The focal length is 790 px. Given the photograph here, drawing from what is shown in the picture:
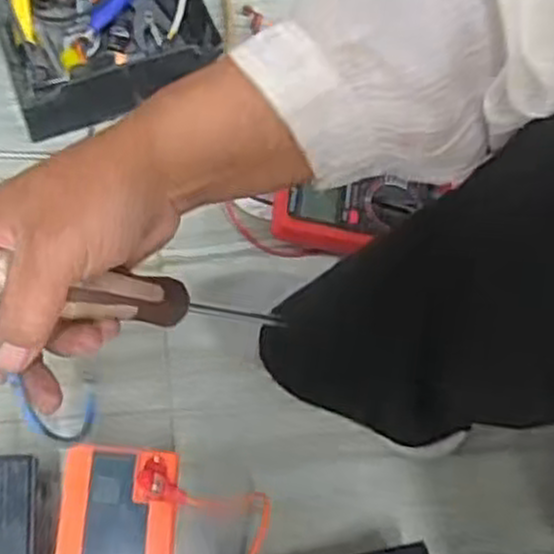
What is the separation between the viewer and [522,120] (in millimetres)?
354

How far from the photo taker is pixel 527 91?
13.58 inches

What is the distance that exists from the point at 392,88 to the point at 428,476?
484 millimetres

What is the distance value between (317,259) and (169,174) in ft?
1.486

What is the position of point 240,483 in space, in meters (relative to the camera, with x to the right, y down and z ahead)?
(-0.036, 0.189, 0.731)

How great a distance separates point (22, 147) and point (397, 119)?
1.826 ft

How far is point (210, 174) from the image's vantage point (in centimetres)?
35.9

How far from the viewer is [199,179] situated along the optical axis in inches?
14.11

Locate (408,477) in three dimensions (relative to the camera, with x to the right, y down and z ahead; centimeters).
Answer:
(11.4, 18.0, 74.3)

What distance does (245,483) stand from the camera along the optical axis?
0.732 metres

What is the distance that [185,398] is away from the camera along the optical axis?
2.437 feet

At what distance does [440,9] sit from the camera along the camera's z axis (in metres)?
0.336

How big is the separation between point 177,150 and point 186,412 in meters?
0.435

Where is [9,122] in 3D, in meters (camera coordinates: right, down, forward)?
(-0.287, -0.166, 0.806)

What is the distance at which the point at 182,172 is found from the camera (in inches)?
13.93

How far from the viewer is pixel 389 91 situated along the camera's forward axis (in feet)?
1.133

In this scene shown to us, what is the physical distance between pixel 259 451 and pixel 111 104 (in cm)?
37.9
